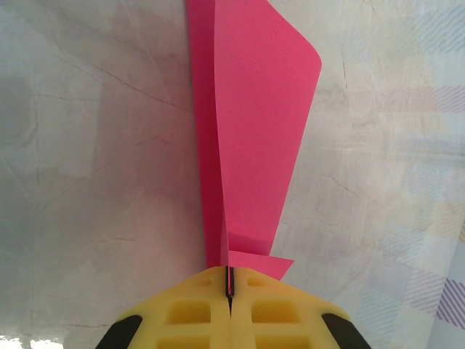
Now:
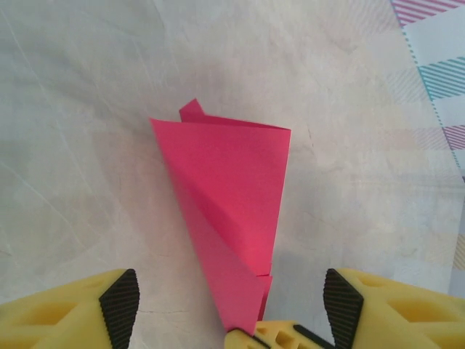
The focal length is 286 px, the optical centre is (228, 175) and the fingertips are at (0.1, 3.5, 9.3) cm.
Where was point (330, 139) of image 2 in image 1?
[367, 81]
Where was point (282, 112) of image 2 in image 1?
[315, 26]
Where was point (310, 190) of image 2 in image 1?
[338, 147]
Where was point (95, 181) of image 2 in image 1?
out of view
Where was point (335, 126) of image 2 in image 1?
[374, 63]
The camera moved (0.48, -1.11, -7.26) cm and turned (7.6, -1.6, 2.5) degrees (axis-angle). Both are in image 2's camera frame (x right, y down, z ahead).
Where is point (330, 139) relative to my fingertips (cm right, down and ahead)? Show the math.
Same point in image 1: (367, 81)
Lens distortion: small
Without the rotation = (367, 81) rotated by (-7.6, 1.6, -2.5) degrees = (369, 115)
Parallax in x = 369 - 330 = 39 px
Pixels from centre = 369 - 228 = 141 px
Depth = (focal length * move right - pixels from centre * move ahead) / parallax = (286 * 0.48 - 141 * (-7.26)) / 39 = (137.28 - (-1023.66)) / 39 = 1160.94 / 39 = 29.8 cm
Right of the camera = (x - centre x) * depth / focal length = (330 - 228) * 29.8 / 286 = 10.6 cm
Down from the camera = (y - centre y) * depth / focal length = (139 - 175) * 29.8 / 286 = -3.8 cm
Offset = (right, down, depth) - fingertips = (10.6, -3.8, 29.8) - (0.1, 3.5, 9.3) = (10.5, -7.3, 20.5) cm
Would closing now pinch that exact spot? no
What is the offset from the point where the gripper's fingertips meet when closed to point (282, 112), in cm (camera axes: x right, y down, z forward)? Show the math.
Same point in image 1: (315, 26)
Lens distortion: small
Without the rotation = (315, 26) rotated by (-7.6, 1.6, -2.5) degrees = (313, 67)
Parallax in y = 67 - 112 = -45 px
Pixels from centre = 67 - 175 = -108 px
Depth = (focal length * move down - pixels from centre * move ahead) / parallax = (286 * (-1.11) - (-108) * (-7.26)) / (-45) = (-317.46 - 784.08) / (-45) = -1101.54 / (-45) = 24.5 cm
Right of the camera = (x - centre x) * depth / focal length = (282 - 228) * 24.5 / 286 = 4.6 cm
Down from the camera = (y - centre y) * depth / focal length = (112 - 175) * 24.5 / 286 = -5.4 cm
Offset = (right, down, depth) - fingertips = (4.6, -5.4, 24.5) - (0.1, 3.5, 9.3) = (4.5, -8.9, 15.2) cm
Would closing now pinch that exact spot? no
